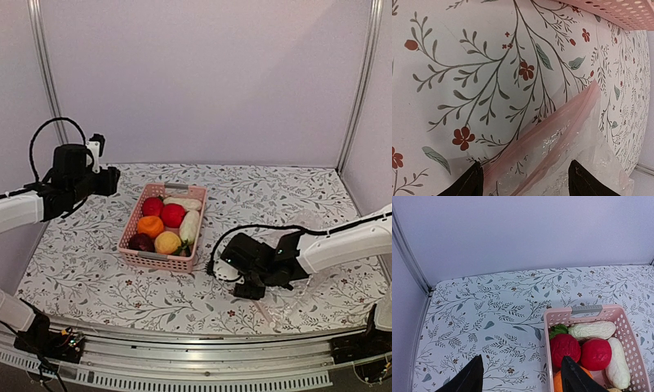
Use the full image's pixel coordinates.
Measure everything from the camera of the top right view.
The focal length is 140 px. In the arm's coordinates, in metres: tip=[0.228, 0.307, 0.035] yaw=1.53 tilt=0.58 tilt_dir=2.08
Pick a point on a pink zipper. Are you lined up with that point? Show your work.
Pink zipper: at (572, 112)
Spot straight below the gripper: (510, 153)
Gap right in the picture: about 0.075 m
Gap up in the picture: about 0.026 m
Picture right, in the arm's axes = (cos(yaw), sin(yaw)) = (cos(1.53), sin(1.53)) = (0.041, 0.999)
Picture up, in the arm's axes = (-sin(yaw), cos(yaw)) = (-0.999, 0.041)
Move = gap right * picture right + gap up * picture up = 0.075 * (0.041, 0.999) + 0.026 * (-0.999, 0.041) = (-0.023, 0.076) m
Goal = tip + move = (0.228, 0.307) + (-0.023, 0.076) = (0.205, 0.383) m
Distance to move = sqrt((-0.023)^2 + 0.076^2) = 0.079 m
Lined up (within 0.02 m)? 0.079 >= 0.02, so no
